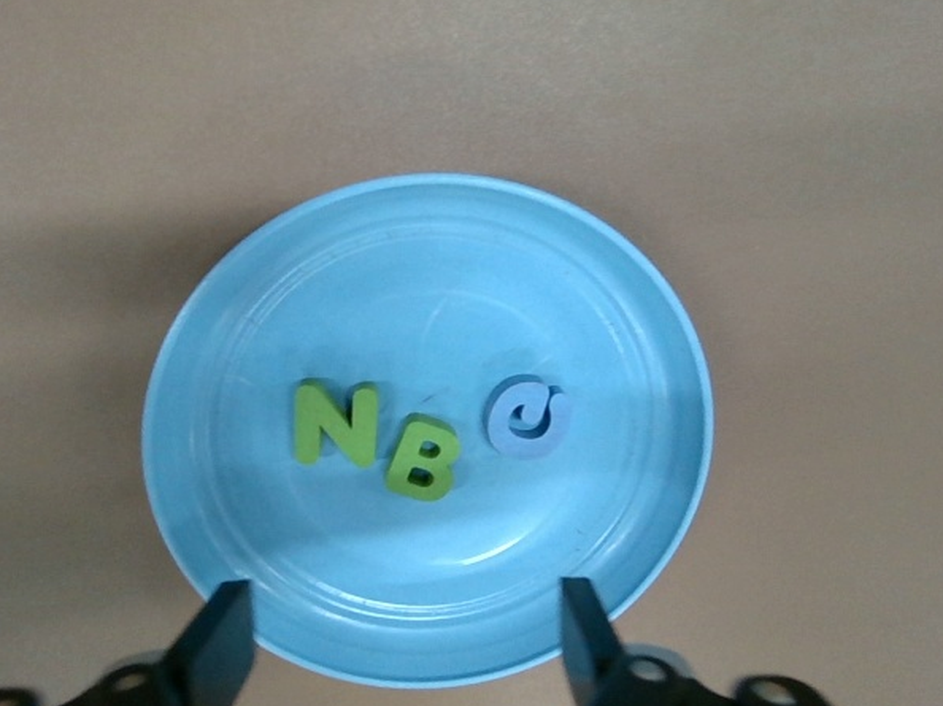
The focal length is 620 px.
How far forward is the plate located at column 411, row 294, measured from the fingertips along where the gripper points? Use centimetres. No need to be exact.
6 centimetres.
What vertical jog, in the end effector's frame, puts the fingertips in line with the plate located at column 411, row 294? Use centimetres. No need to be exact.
8 centimetres up.
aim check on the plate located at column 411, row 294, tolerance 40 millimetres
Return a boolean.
False
